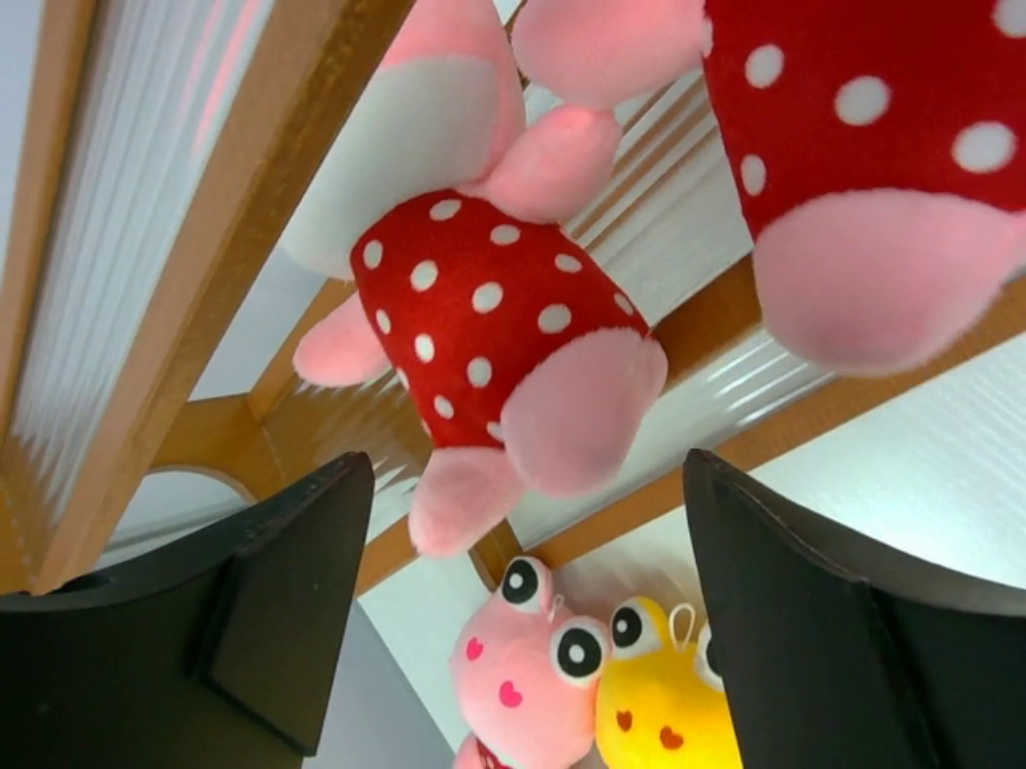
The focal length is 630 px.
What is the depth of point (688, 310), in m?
0.197
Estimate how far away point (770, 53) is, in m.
0.112
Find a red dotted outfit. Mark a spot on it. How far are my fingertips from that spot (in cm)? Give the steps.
Where the fingertips would meet: at (525, 466), depth ≈ 14.9 cm
Red dotted outfit: at (475, 292), depth ≈ 16.3 cm
Ahead = object depth − fingertip depth = 16.3 − 14.9 = 1.4 cm
Right of the fingertips ≈ -1.3 cm
Down from the fingertips ≈ -4.3 cm
Distance = √(ahead² + right² + down²) = √(1.4² + (-1.3)² + (-4.3)²) = 4.7 cm
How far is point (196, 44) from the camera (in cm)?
11.4
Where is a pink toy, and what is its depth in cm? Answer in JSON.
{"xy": [529, 657], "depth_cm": 38.8}
